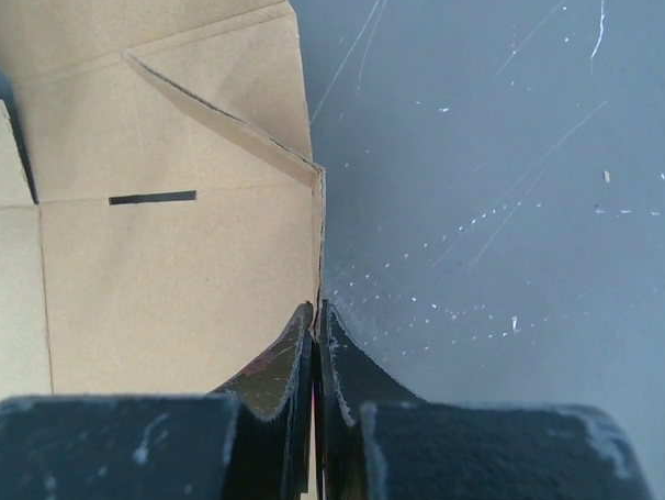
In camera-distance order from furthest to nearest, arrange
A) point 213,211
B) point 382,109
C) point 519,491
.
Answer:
1. point 382,109
2. point 213,211
3. point 519,491

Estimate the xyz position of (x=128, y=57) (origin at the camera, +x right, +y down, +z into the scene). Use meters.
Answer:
(-0.099, -0.094, 0.208)

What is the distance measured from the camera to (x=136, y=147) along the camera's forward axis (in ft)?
0.706

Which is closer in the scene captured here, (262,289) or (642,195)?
(262,289)

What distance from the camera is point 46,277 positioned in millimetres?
243

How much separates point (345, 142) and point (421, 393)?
0.596ft

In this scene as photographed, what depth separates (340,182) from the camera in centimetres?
27.9

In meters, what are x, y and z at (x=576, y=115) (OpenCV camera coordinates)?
(0.177, -0.097, 0.311)

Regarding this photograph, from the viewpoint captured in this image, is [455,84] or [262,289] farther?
[455,84]

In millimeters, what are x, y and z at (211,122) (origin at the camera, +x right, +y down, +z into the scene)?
(-58, -61, 205)

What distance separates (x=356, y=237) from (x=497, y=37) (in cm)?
16.8

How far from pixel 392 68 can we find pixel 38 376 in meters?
0.287

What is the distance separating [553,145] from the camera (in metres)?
0.309

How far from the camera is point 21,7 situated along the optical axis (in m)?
0.208

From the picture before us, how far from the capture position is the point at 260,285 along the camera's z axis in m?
0.211

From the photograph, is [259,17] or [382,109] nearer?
[259,17]

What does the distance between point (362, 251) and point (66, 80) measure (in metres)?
0.192

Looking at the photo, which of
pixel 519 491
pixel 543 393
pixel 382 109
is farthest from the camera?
pixel 543 393

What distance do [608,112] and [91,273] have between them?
1.194ft

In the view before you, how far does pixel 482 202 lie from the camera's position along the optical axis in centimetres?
30.1

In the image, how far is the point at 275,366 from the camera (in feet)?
0.299

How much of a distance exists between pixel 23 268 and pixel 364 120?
22.2 centimetres

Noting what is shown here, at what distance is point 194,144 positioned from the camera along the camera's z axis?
0.209m
